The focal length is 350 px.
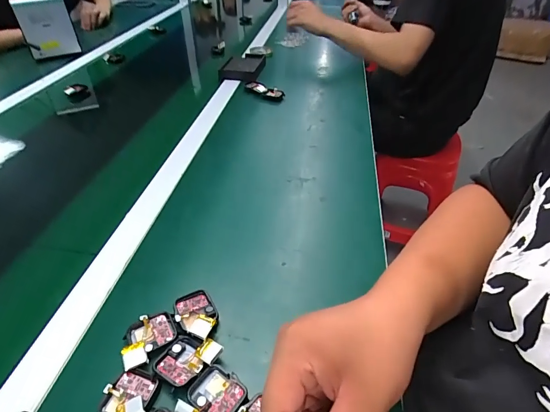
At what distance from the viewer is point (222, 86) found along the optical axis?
32.94 inches

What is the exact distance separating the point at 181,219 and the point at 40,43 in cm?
85.1

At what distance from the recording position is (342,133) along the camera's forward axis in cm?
64.2

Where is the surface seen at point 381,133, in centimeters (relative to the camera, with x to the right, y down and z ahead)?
(33.0, -22.4, 109.4)

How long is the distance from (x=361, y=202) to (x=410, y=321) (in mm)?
267

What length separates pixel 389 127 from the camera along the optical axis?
1078 millimetres

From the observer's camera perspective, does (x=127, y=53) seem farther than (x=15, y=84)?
Yes

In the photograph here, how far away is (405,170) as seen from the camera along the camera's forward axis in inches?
48.04

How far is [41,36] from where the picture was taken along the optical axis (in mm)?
960

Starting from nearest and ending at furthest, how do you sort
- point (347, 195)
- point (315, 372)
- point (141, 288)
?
point (315, 372) < point (141, 288) < point (347, 195)

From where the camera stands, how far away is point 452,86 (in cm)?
100.8

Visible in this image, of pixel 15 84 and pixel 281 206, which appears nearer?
pixel 281 206

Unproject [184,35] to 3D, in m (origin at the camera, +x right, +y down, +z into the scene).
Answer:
(-0.394, -0.740, 1.535)

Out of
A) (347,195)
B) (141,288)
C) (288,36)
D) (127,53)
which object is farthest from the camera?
(127,53)

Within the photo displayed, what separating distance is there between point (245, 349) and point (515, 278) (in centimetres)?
23.0

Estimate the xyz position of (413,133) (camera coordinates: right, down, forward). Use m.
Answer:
(0.416, -0.219, 1.065)

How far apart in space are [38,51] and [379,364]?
1.17m

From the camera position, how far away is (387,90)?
1.02 meters

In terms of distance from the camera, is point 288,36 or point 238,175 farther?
point 288,36

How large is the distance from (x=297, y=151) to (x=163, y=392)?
42.1cm

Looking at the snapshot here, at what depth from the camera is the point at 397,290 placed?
263 millimetres

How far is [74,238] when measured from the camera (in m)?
1.14

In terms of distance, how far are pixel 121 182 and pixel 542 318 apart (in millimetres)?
1099
